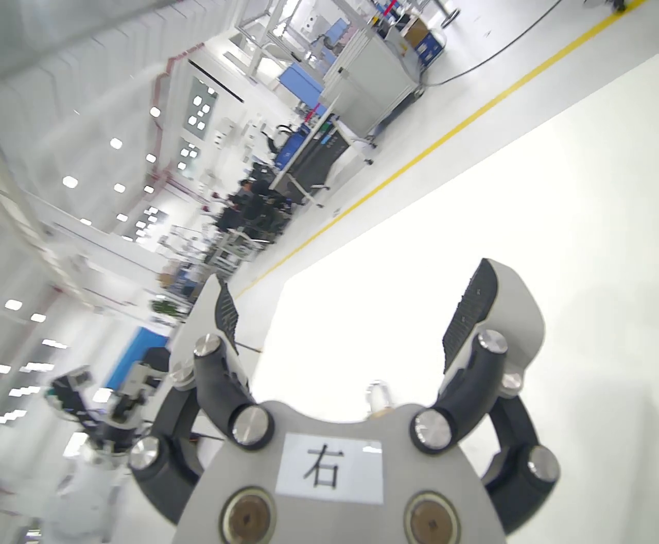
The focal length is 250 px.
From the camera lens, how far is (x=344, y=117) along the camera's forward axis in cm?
303.2

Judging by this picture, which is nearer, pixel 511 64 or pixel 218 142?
pixel 511 64

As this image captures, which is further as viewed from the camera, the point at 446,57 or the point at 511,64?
the point at 446,57

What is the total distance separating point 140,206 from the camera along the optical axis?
542.7 centimetres

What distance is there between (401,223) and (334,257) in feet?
0.732

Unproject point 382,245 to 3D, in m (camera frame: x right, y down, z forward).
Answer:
(0.107, -0.023, 0.503)

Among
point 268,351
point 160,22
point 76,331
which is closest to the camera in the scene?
point 268,351

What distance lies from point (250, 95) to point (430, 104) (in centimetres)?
465.8

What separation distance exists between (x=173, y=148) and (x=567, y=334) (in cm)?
698.2

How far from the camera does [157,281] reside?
179.76 inches

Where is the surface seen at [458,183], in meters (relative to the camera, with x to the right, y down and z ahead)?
(0.216, -0.124, 0.412)

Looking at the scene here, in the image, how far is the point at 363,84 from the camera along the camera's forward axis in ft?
8.919

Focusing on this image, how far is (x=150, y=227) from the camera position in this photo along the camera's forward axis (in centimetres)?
547.8

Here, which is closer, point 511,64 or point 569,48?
point 569,48

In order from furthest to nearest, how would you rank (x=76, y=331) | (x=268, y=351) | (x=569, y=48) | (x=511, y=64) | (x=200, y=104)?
(x=200, y=104)
(x=76, y=331)
(x=511, y=64)
(x=569, y=48)
(x=268, y=351)

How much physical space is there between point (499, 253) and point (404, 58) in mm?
3184

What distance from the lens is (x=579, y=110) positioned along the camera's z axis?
289 mm

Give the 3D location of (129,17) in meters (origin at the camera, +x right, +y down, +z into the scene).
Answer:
(-2.602, -3.094, 2.841)

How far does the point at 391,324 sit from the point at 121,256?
214.88 inches

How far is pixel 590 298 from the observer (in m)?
0.201

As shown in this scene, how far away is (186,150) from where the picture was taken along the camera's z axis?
5606 millimetres

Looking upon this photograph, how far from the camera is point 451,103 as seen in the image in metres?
2.009

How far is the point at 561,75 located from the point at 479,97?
23.11 inches
